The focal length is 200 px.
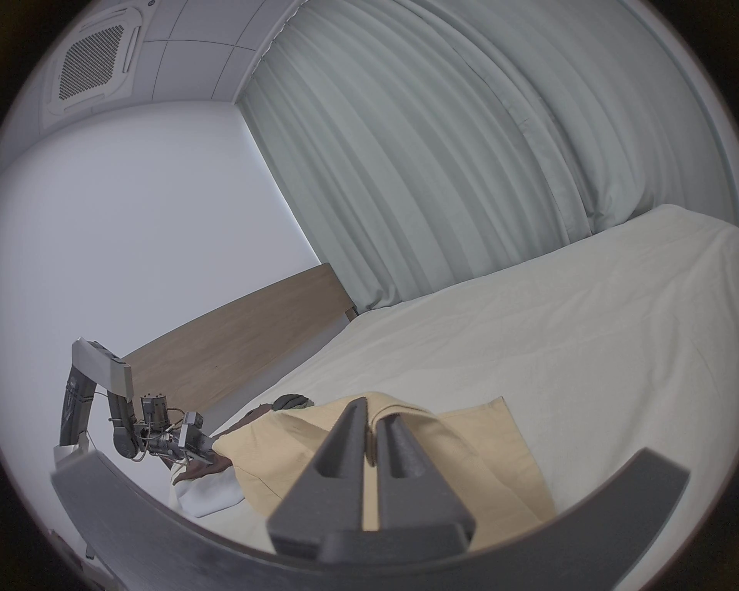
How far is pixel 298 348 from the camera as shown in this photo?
112.9 centimetres

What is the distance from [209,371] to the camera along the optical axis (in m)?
0.757

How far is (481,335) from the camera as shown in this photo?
1.577ft

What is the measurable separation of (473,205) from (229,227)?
1425 millimetres

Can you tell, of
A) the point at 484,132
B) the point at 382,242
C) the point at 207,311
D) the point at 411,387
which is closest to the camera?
the point at 411,387

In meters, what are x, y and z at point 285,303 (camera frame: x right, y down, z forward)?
(-0.507, 0.040, 1.171)

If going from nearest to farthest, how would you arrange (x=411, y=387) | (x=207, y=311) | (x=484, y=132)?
(x=411, y=387), (x=484, y=132), (x=207, y=311)

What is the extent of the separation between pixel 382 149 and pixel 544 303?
1.068m

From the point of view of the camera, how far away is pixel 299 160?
1215 millimetres

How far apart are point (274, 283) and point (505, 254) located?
129.4 cm

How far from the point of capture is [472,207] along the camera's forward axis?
85.0 centimetres

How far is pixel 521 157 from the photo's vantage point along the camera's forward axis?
2.090 ft

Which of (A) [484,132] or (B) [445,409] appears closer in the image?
(B) [445,409]

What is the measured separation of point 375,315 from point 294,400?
77.6cm

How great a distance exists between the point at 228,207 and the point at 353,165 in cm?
87.6

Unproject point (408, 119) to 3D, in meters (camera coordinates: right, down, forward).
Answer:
(0.203, -0.904, 0.805)

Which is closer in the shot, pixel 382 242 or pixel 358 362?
pixel 358 362

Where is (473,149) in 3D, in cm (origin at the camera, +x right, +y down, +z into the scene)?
(48.6, -67.5, 72.4)

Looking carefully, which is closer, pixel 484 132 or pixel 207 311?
pixel 484 132

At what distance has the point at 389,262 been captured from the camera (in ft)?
4.053

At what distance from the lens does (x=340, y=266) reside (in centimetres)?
140.2

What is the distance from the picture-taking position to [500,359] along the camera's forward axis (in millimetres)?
359

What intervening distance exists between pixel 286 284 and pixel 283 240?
37.4cm
